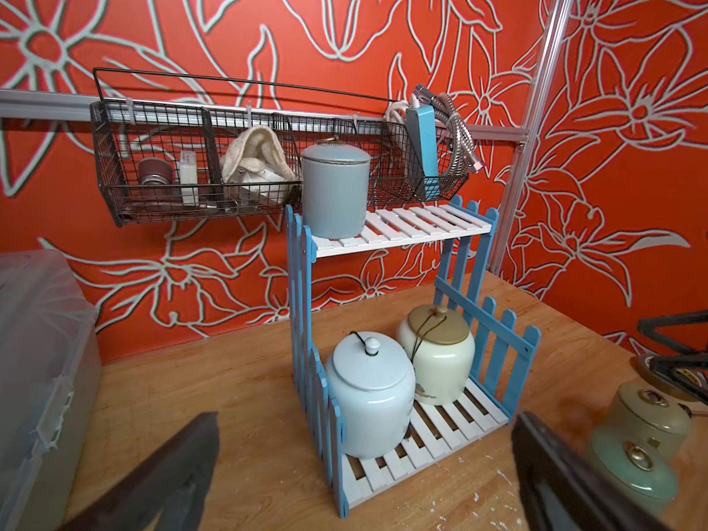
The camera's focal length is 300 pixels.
Query: How far is the blue-grey canister at (335, 164) from the end of the gripper fingers in centimetres? Just the number.
Result: 25.4
